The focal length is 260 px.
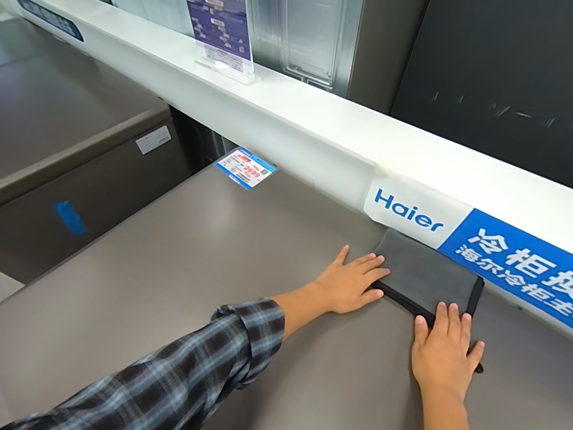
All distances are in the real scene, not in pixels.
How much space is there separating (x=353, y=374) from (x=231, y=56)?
743mm

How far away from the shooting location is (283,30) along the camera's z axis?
26.30 inches

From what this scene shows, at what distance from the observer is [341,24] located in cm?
56.6

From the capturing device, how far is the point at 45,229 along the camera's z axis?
84.3 cm

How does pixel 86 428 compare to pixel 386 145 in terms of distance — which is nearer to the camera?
pixel 86 428

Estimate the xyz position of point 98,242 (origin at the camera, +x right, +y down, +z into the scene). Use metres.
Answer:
(-0.409, 0.060, 0.575)

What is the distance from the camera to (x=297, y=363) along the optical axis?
428 mm

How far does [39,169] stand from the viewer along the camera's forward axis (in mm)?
720

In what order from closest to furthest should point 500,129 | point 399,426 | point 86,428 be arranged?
point 86,428, point 399,426, point 500,129

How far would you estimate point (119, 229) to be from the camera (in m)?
0.60

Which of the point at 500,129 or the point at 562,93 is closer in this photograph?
the point at 562,93

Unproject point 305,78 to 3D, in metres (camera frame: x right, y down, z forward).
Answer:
(0.052, -0.367, 0.709)

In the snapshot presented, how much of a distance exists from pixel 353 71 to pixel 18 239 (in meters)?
1.07

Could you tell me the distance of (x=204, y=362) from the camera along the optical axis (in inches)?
10.78

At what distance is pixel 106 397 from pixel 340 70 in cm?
70.7

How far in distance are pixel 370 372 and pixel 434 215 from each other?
0.943 feet

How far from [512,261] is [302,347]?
0.37 m

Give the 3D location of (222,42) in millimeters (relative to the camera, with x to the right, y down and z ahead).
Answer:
(-159, -427, 653)

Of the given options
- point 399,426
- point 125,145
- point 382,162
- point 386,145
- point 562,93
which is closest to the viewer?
point 399,426

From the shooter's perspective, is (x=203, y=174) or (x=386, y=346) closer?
(x=386, y=346)

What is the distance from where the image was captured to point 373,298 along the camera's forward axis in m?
0.47

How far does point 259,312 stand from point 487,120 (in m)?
0.87

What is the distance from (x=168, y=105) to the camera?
0.96 meters
